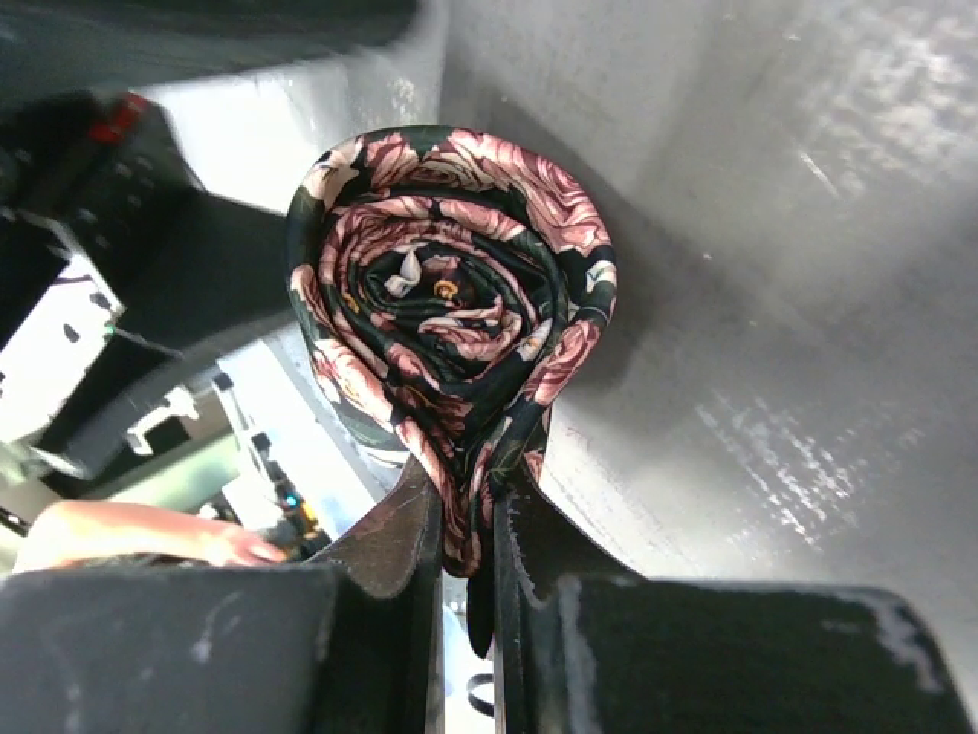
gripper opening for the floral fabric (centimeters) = 6.0
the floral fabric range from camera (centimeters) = 13.7
